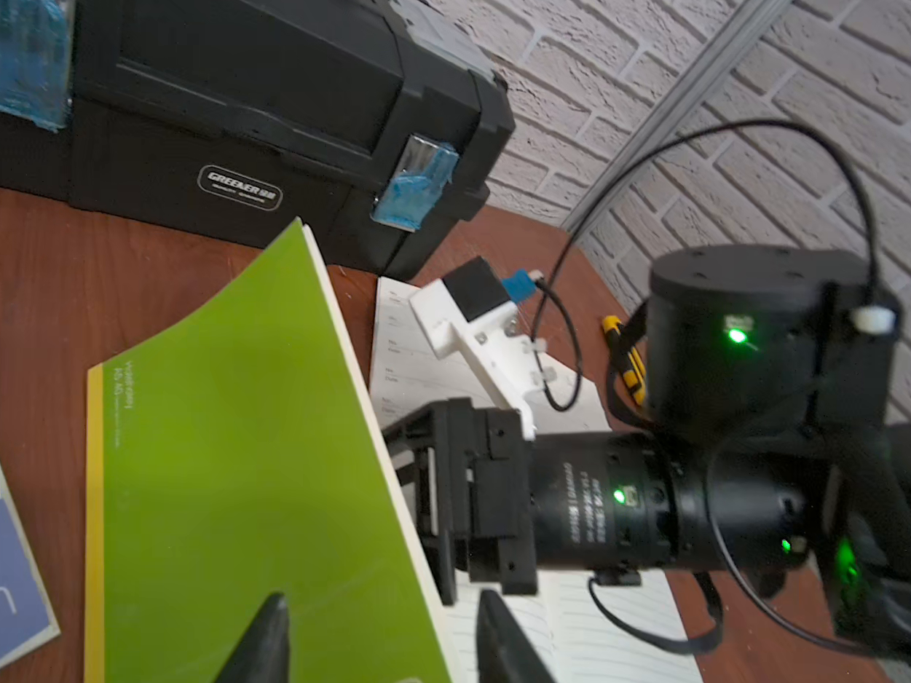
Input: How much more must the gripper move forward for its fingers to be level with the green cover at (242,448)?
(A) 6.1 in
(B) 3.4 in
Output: B
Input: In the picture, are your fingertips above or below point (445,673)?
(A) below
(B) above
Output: B
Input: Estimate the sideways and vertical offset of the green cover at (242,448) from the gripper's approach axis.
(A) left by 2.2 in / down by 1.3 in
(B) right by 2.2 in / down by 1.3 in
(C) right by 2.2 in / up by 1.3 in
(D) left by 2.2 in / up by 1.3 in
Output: A
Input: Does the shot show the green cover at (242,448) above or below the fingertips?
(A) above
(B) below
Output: A
